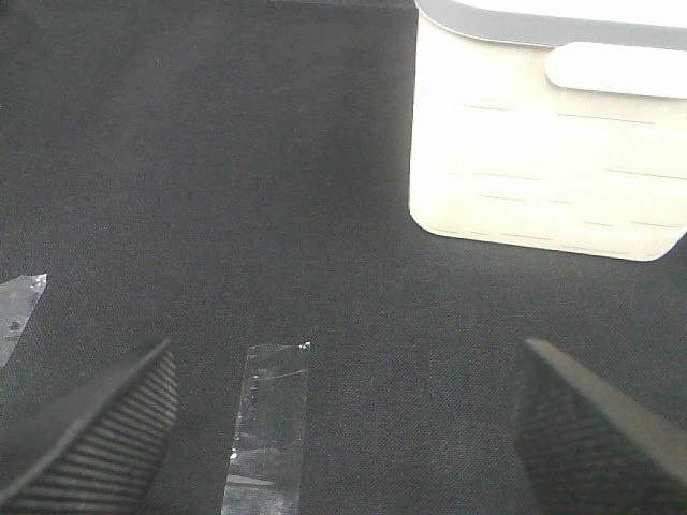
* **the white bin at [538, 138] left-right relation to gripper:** right
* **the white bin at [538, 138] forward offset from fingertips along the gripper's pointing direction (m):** 0.237
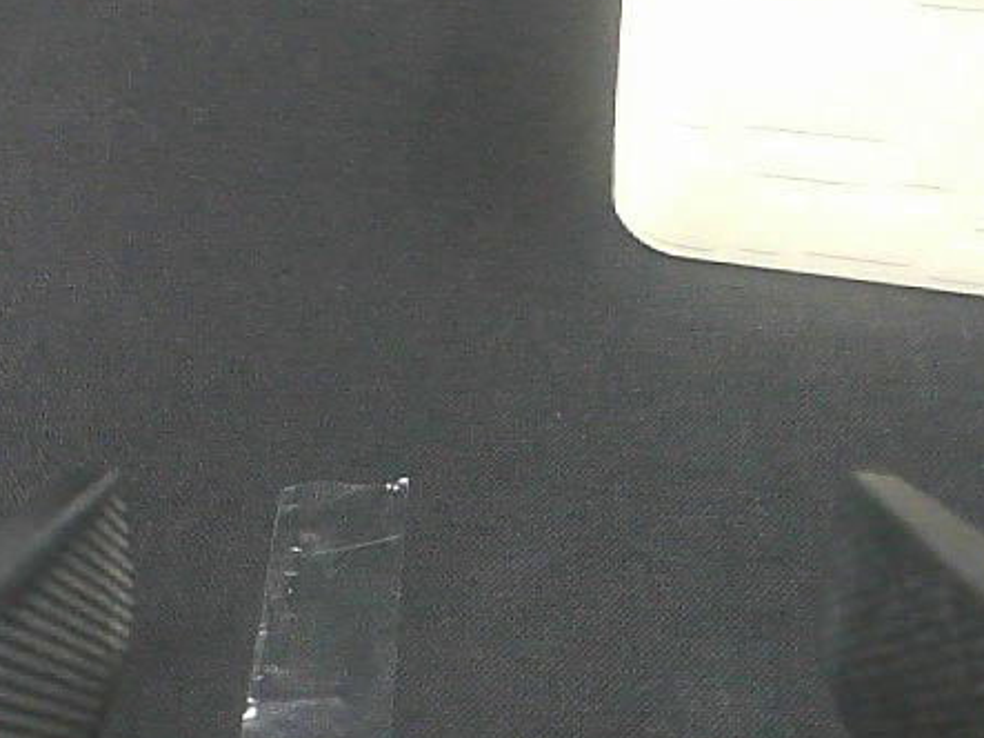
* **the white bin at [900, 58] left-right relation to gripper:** right
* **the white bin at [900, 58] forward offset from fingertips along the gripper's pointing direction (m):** 0.236
